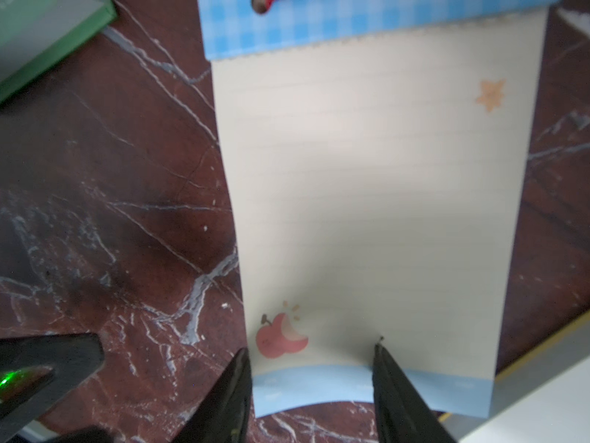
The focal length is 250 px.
camera to pixel (385, 48) distance pls
(Unit: cm)
Answer: 6.8
So how far is pixel (385, 48) from pixel (231, 206), in cm?
Answer: 7.7
Looking at this photo, what's the depth of pixel (380, 79), in cm?
Answer: 7.0
